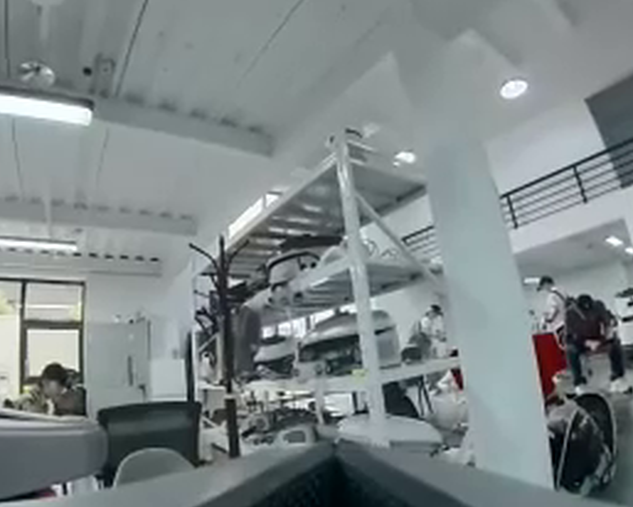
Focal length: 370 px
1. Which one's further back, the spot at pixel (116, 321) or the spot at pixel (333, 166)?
The spot at pixel (116, 321).
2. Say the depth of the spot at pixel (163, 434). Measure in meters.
About 1.53 meters.
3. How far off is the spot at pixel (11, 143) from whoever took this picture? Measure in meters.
About 2.34 meters.
